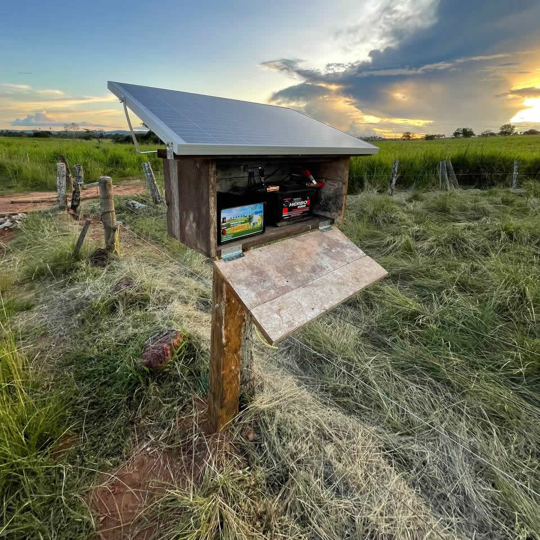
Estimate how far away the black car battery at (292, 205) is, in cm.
174.1
